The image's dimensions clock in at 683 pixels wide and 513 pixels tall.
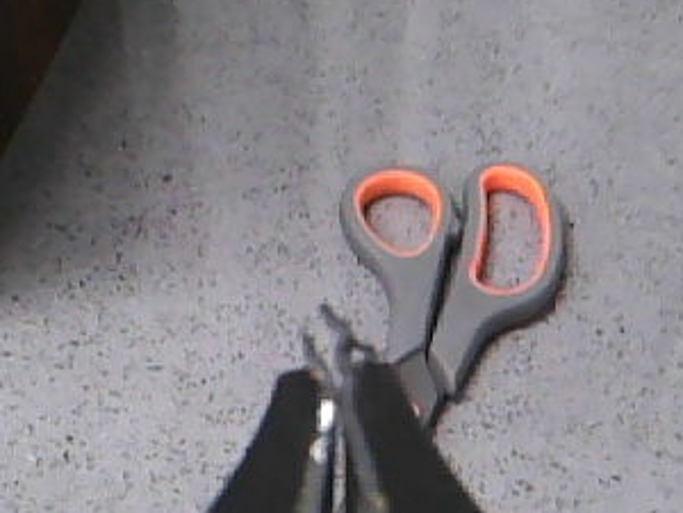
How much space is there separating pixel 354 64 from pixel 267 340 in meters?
0.153

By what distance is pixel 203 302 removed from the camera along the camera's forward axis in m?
0.368

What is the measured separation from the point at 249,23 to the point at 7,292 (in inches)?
6.93

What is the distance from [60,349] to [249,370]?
0.196ft

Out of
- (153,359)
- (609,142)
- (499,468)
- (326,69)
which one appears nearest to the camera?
(499,468)

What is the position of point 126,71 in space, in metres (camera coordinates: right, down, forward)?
(-0.089, -0.076, 0.456)

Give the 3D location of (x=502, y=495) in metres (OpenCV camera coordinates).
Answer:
(0.045, 0.066, 0.319)

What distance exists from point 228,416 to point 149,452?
2.5 centimetres

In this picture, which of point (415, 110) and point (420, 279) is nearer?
point (420, 279)

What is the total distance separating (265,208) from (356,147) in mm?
49

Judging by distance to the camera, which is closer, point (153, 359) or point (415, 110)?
point (153, 359)

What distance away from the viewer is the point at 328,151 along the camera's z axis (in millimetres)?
423

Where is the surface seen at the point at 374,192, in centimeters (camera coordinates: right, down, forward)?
(1.2, -2.3, 39.9)

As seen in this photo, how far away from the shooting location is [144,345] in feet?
1.164

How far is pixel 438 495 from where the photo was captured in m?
0.089

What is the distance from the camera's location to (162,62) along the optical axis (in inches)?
18.17

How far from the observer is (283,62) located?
1.521ft

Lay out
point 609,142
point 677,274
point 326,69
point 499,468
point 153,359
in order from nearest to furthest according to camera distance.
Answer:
point 499,468 → point 153,359 → point 677,274 → point 609,142 → point 326,69

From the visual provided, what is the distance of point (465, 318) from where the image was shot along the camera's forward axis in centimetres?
35.4

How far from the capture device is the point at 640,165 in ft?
1.379

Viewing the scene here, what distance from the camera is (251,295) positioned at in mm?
371

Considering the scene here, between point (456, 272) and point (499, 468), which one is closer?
point (499, 468)

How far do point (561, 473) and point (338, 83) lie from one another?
195mm
